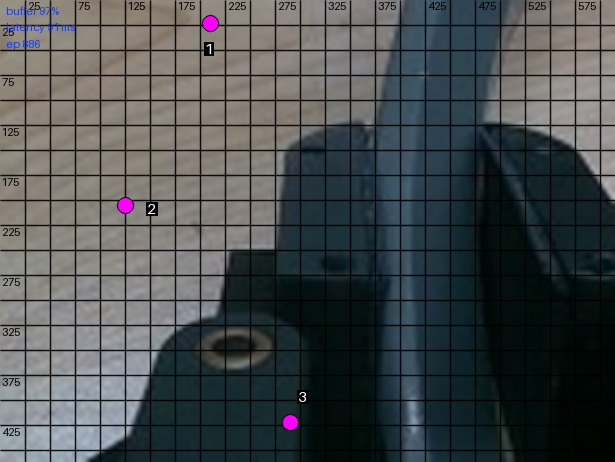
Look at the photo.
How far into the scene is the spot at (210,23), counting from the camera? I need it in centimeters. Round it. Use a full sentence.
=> The spot at (210,23) appears at a camera distance of 13 cm.
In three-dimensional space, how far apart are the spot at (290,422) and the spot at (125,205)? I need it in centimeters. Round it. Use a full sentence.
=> The segment joining the spot at (290,422) and the spot at (125,205) has a length of 6 cm.
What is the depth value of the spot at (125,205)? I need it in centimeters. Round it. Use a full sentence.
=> The camera is separated from the spot at (125,205) by 12 cm.
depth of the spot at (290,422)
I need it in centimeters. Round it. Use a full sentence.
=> From the lens, the spot at (290,422) is about 6 cm away.
